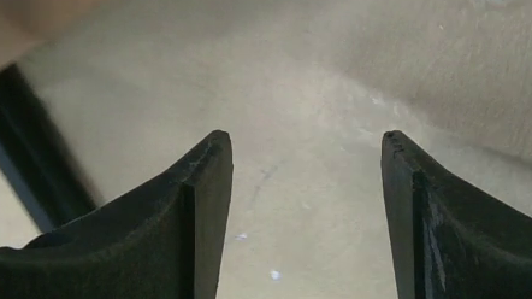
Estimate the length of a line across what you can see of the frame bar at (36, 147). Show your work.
Real size ≈ 3.4 cm
Edge pixels: (0, 170), (57, 134)
Size in the image = √((57 - 0)² + (170 - 134)²) = 67 px
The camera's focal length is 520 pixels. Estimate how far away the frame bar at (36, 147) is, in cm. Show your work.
Depth = focal length × real size / size in the image = 520 × 3.4 / 67 = 26.4 cm
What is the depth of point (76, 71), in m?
0.24
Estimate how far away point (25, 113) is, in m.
0.28
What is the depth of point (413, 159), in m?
0.12
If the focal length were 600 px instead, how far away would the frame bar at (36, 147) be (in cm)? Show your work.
Depth = focal length × real size / size in the image = 600 × 3.4 / 67 = 30.4 cm
